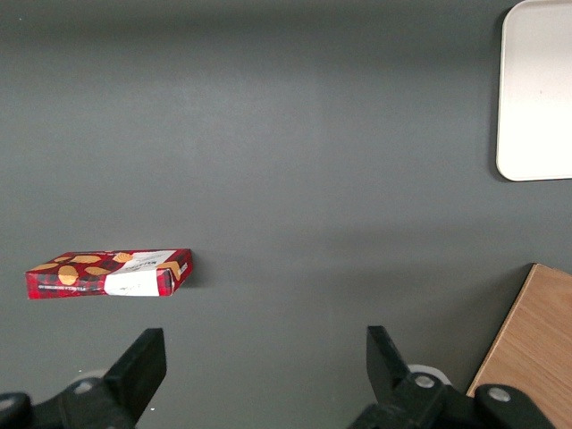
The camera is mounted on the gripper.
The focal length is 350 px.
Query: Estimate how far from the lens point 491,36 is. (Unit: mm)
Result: 517 millimeters
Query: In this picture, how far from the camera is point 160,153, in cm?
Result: 55.2 centimeters
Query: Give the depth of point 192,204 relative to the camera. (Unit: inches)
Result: 22.2 inches
